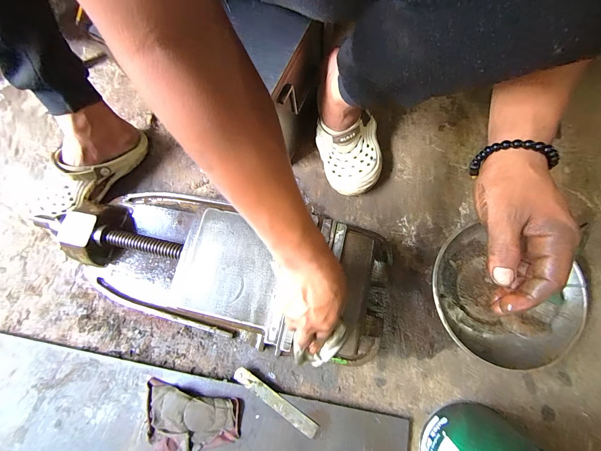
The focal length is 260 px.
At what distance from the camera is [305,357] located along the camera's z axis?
13.66 inches

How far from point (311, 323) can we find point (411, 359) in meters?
0.294

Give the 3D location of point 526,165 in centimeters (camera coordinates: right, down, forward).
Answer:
(18.3, -4.9, 20.9)

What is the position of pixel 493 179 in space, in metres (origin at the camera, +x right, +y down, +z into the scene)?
(0.161, -0.039, 0.215)

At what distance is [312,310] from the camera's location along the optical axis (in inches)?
11.33

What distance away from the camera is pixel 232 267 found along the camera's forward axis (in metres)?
0.396

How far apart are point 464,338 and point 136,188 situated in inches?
28.99

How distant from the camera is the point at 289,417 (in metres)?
0.452

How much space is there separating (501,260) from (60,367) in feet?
2.510

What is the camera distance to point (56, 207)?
0.541 m

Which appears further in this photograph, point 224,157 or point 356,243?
point 356,243

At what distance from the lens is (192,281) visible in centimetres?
39.9

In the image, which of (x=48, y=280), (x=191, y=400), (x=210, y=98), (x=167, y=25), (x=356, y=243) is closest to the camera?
(x=167, y=25)

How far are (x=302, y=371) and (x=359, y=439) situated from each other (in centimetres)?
14.1

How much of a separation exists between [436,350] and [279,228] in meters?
0.422

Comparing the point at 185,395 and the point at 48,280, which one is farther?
the point at 48,280

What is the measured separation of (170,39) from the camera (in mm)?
148

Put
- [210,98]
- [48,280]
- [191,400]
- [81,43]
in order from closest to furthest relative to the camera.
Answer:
[210,98]
[191,400]
[48,280]
[81,43]

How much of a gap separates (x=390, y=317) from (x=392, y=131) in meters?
0.400

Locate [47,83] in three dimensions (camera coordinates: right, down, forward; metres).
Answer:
(-0.398, -0.223, 0.405)

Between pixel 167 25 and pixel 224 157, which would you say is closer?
pixel 167 25

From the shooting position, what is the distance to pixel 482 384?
0.458m

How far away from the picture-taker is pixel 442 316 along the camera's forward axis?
417 millimetres
